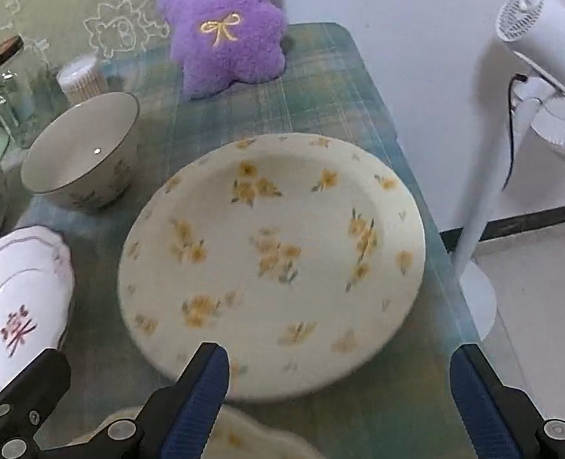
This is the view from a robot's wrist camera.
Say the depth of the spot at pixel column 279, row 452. 17.5 cm from the camera.
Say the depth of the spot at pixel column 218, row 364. 10.8 cm from the camera.
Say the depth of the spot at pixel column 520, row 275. 96.7 cm from the camera.
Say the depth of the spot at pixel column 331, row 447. 19.9 cm from the camera.
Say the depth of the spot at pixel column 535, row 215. 99.1 cm from the camera.
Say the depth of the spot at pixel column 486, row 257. 102.2 cm from the camera.
